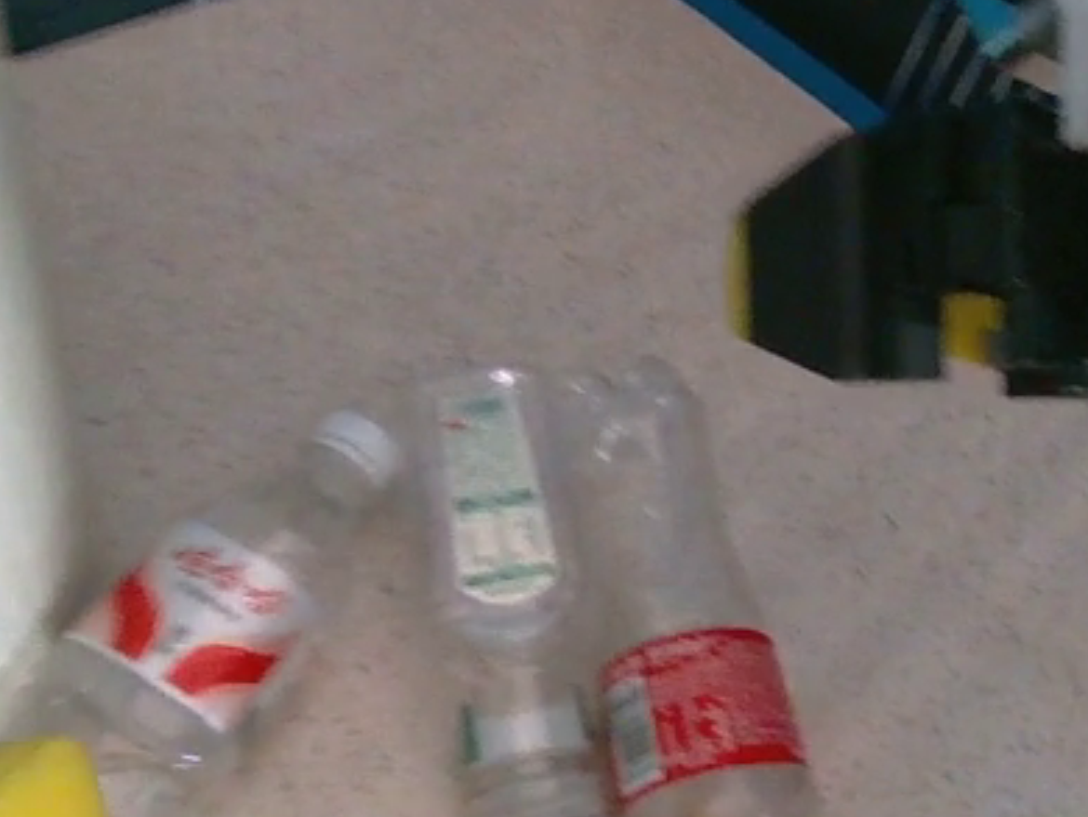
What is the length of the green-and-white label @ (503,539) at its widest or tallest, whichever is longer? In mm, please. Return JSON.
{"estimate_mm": 76}
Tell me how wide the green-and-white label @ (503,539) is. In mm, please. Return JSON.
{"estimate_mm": 30}
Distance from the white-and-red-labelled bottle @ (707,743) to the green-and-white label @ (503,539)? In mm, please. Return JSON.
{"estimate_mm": 91}
